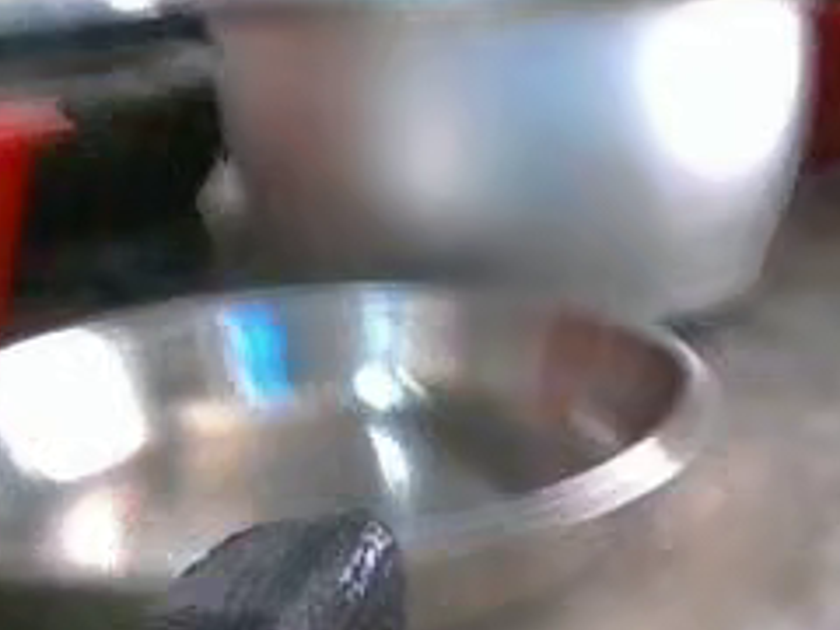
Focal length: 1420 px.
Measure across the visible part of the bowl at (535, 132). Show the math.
Actual size ≈ 19.5 cm
Edges: (230, 148), (806, 119)
Size in pixels = √((806 − 230)² + (148 − 119)²) = 577 px
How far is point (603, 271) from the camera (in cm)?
45.1
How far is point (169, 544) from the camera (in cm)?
32.9
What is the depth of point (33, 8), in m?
0.703
